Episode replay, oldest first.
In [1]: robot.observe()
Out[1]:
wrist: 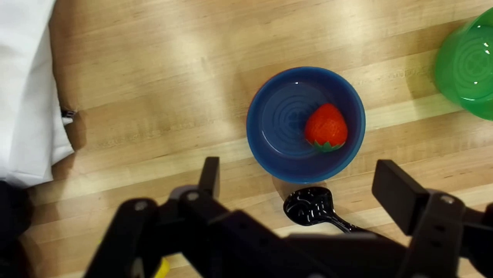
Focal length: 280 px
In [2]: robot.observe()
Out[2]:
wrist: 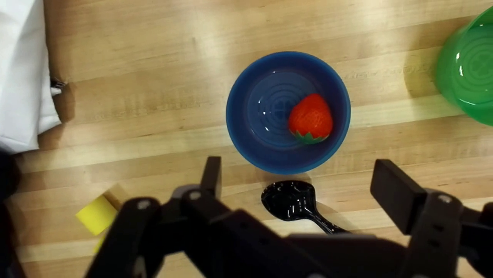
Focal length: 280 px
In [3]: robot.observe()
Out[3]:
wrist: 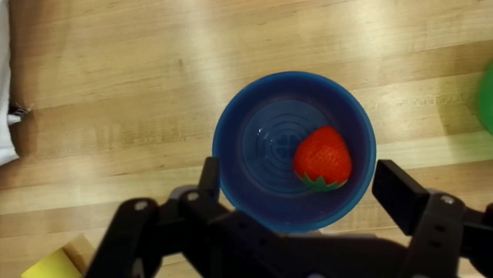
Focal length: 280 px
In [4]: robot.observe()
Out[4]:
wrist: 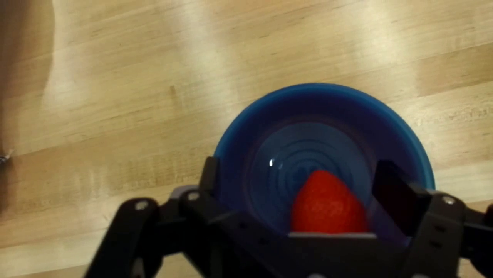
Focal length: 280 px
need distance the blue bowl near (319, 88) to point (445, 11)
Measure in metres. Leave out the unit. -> 0.12
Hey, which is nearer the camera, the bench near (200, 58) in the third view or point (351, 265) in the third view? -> point (351, 265) in the third view
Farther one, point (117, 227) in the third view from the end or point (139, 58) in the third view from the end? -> point (139, 58) in the third view from the end
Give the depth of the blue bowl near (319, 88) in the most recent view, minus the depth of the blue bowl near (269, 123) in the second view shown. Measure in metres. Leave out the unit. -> -0.16
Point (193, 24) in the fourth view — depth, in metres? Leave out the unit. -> 0.23
